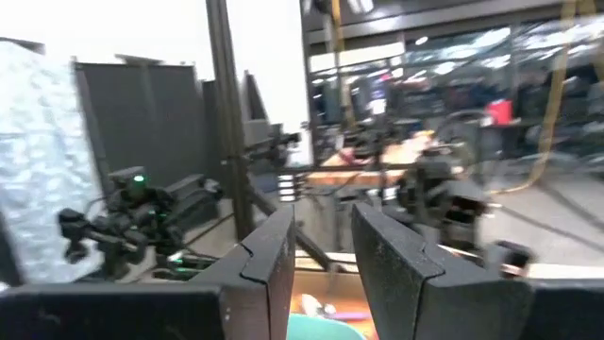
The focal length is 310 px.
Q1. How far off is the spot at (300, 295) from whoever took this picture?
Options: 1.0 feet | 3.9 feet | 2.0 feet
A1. 2.0 feet

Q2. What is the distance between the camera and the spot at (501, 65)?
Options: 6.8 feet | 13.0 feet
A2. 13.0 feet

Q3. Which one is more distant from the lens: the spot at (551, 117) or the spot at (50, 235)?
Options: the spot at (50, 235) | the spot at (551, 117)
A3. the spot at (551, 117)

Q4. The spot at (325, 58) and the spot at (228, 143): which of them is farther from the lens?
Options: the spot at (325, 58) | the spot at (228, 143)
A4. the spot at (325, 58)

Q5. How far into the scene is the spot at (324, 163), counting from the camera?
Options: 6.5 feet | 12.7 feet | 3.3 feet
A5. 6.5 feet

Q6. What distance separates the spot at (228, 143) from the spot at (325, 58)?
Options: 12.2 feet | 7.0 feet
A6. 12.2 feet

